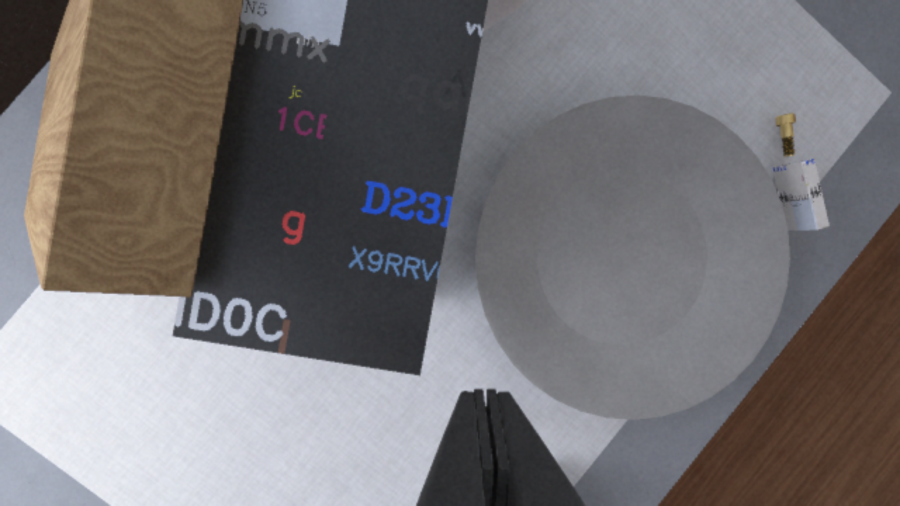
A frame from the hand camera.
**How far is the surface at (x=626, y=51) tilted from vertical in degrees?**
approximately 90 deg

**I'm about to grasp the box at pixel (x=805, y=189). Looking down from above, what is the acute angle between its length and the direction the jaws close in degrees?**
approximately 75 deg

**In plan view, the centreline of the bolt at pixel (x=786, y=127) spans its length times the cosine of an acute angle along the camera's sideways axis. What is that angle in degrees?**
approximately 82 deg

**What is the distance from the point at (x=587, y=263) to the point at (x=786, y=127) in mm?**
approximately 185 millimetres

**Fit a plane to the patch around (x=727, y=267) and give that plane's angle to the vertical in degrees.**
approximately 70 deg

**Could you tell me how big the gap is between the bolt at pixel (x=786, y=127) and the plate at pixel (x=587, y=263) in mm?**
approximately 37 millimetres

